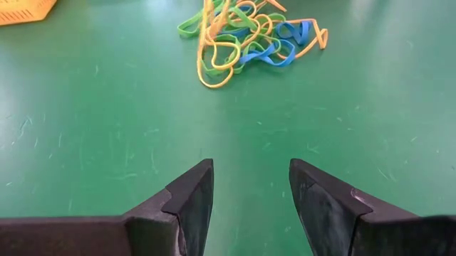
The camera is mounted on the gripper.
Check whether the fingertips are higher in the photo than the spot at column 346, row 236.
Yes.
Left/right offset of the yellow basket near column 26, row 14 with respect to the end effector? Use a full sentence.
To be in line with the yellow basket near column 26, row 14, the fingertips should slide 300 mm to the left.
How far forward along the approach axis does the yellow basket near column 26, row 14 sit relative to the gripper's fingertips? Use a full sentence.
Along the tool axis, the yellow basket near column 26, row 14 sits beyond the tool tip by 262 mm.
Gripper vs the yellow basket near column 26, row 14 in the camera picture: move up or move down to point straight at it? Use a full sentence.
In my own camera frame, to point at the yellow basket near column 26, row 14 I have to go up.
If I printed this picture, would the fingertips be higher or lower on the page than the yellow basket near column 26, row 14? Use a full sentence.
In the picture, the fingertips appear lower than the yellow basket near column 26, row 14.
